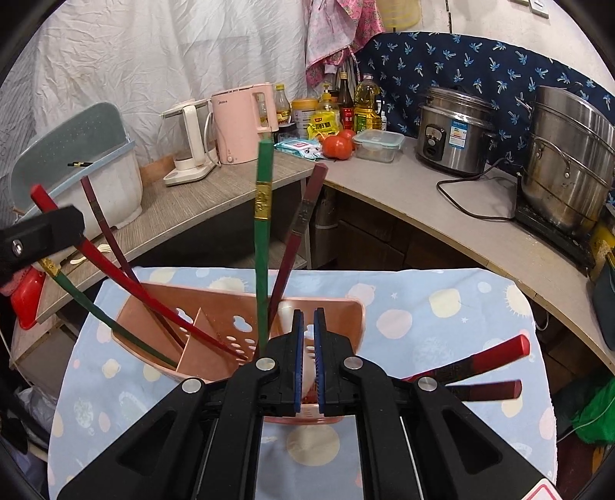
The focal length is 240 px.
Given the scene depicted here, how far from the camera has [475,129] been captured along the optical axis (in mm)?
469

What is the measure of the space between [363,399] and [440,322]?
0.263m

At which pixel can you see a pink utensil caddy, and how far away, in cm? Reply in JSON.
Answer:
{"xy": [338, 307], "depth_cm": 15.1}

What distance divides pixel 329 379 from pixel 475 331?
276 millimetres

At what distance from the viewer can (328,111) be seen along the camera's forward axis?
0.703 metres

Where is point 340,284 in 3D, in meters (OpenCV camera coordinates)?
(0.044, 0.037, 0.336)

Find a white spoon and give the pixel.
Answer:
(307, 362)

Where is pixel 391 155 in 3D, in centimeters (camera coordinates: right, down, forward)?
(24.6, -30.9, 64.2)

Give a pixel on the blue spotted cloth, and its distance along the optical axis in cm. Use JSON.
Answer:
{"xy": [441, 307], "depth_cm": 28.5}

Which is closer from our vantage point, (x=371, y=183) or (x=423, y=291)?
(x=423, y=291)

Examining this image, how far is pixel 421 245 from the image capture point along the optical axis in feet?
1.752

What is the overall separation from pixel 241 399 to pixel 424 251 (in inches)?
22.17

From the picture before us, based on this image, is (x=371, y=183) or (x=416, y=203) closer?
(x=416, y=203)

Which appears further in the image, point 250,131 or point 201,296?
point 250,131

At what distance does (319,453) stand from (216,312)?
174 millimetres

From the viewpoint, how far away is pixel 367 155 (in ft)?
2.194

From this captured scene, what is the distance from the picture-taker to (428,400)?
0.057 meters

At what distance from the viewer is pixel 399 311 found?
29.4 cm

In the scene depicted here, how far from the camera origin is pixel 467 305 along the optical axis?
0.277m

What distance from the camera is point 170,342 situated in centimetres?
20.3
